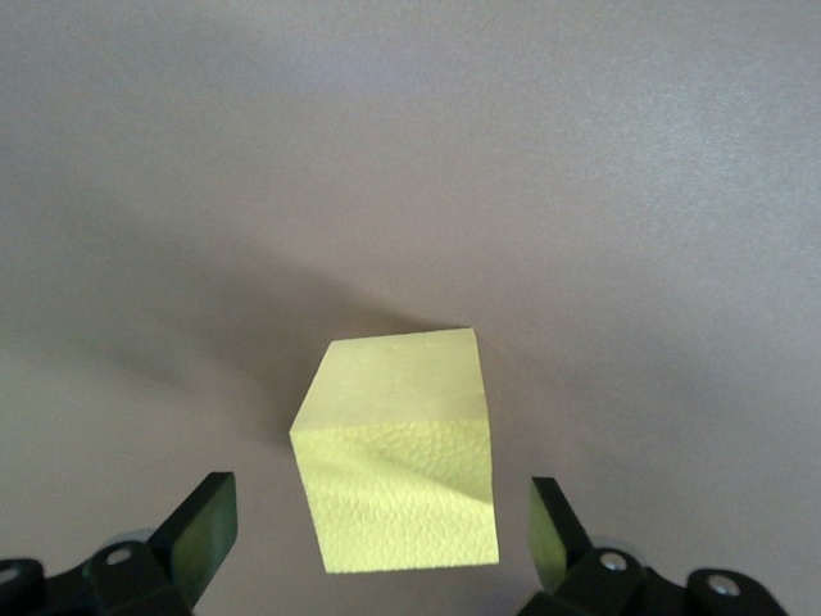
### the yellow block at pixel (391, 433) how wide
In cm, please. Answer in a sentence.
The span of the yellow block at pixel (391, 433) from edge to edge is 5.8 cm.

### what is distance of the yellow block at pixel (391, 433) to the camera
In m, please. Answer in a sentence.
Looking through the camera, the yellow block at pixel (391, 433) is about 0.146 m away.

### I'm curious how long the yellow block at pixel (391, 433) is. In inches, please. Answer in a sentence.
Judging from the image, the yellow block at pixel (391, 433) is about 3.3 in long.

